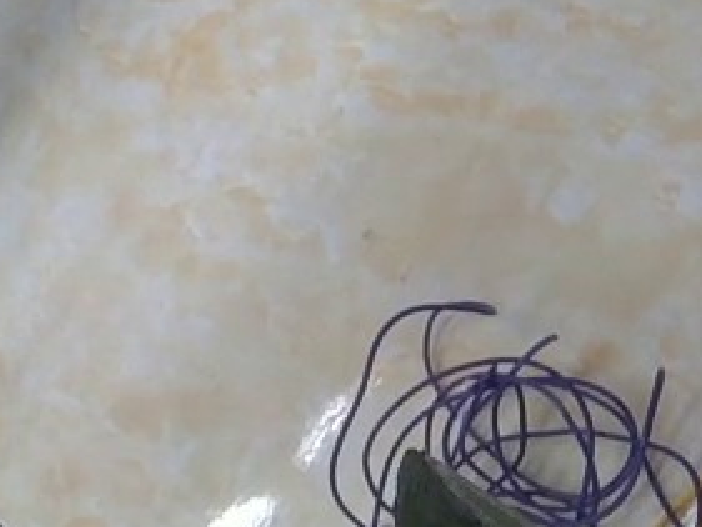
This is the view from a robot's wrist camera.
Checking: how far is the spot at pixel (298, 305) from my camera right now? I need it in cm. 37.6cm
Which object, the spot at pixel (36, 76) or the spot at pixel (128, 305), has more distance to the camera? The spot at pixel (36, 76)
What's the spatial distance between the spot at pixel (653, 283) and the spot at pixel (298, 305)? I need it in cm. 12.6cm
